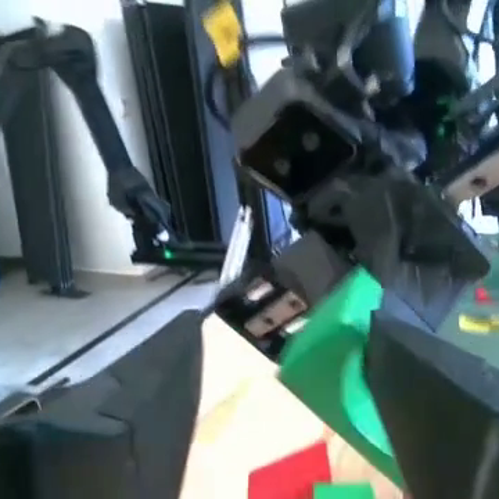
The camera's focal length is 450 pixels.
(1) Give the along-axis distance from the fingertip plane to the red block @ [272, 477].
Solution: 5.9 in
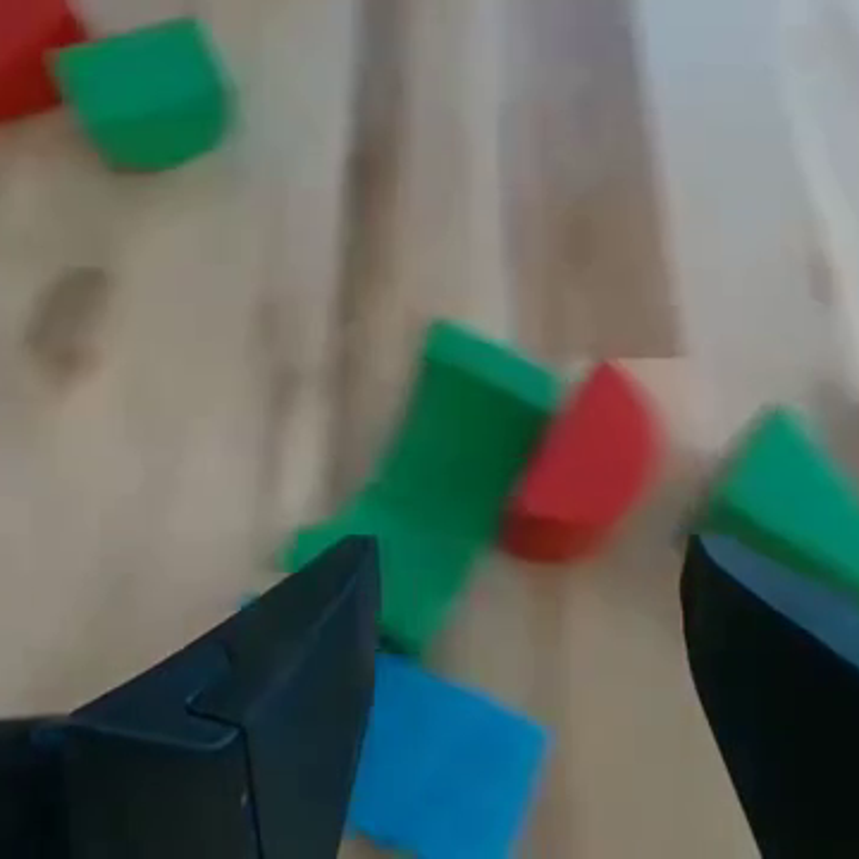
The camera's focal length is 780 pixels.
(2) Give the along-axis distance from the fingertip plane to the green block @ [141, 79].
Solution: 4.8 in
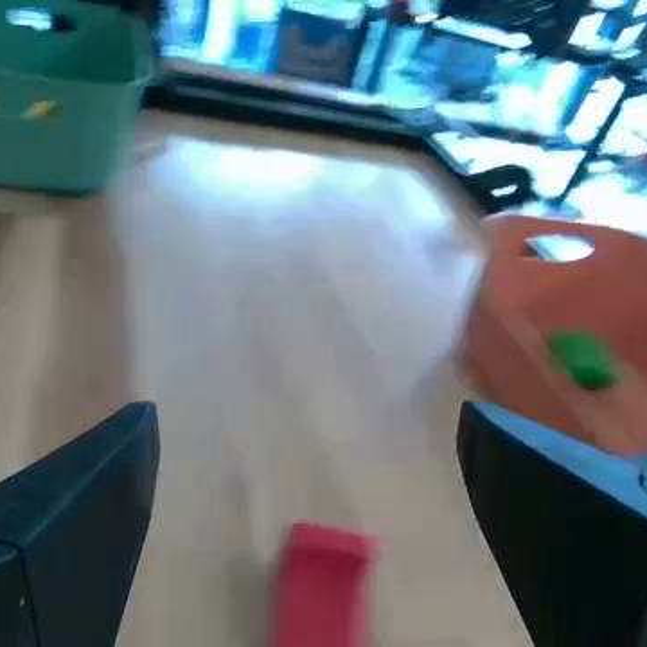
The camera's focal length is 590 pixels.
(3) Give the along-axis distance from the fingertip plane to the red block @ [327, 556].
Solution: 2.5 in
